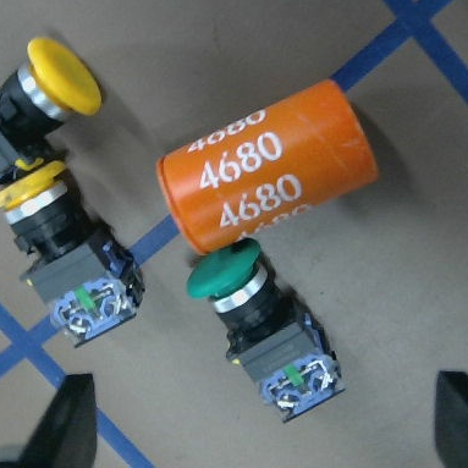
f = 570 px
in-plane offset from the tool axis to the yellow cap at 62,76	3 inches left and 4 inches up.
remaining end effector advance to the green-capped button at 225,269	3 inches.
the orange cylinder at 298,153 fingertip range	3 inches.
